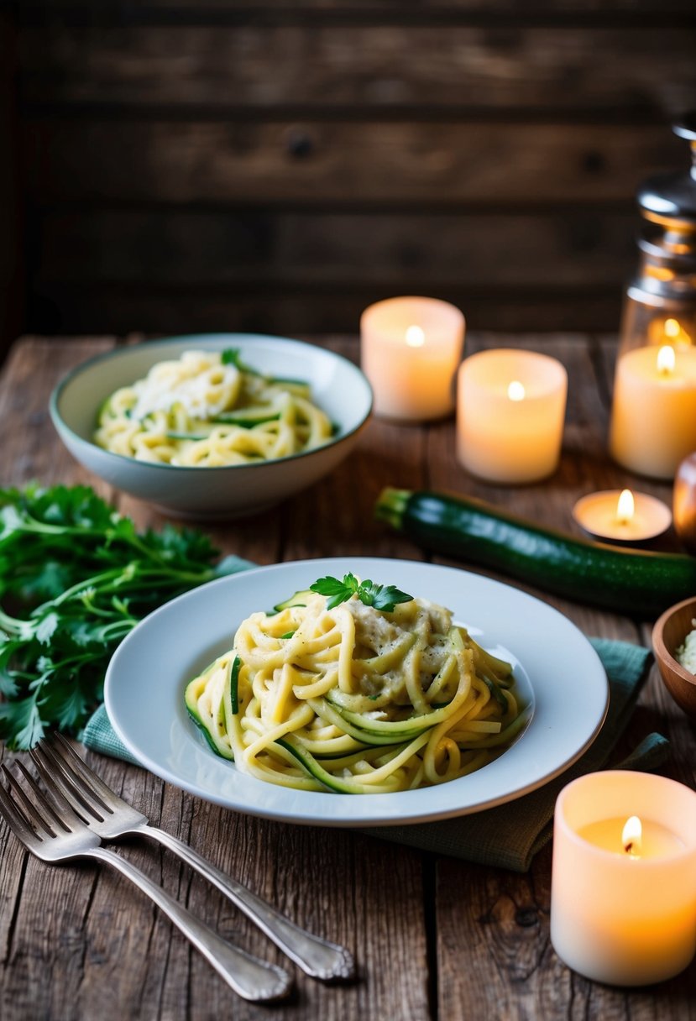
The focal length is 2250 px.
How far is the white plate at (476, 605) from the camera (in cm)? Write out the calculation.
Endpoints: (104, 690), (607, 690)
True size: about 26.8 cm
Apparent size = 607 - 104 = 503 px
Depth = focal length * true size / apparent size = 2250 * 26.8 / 503 = 119.9 cm
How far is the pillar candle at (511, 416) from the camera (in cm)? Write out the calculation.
Endpoints: (511, 349), (511, 484)
True size: about 8.9 cm
Apparent size = 484 - 349 = 135 px
Depth = focal length * true size / apparent size = 2250 * 8.9 / 135 = 148.3 cm
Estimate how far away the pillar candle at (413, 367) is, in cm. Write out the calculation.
Endpoints: (413, 297), (414, 422)
True size: about 8.8 cm
Apparent size = sqrt((414 - 413)^2 + (422 - 297)^2) = 125 px
Depth = focal length * true size / apparent size = 2250 * 8.8 / 125 = 158.4 cm
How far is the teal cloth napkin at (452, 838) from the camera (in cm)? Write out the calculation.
Endpoints: (79, 739), (652, 661)
True size: about 29.9 cm
Apparent size = sqrt((652 - 79)^2 + (739 - 661)^2) = 578 px
Depth = focal length * true size / apparent size = 2250 * 29.9 / 578 = 116.4 cm
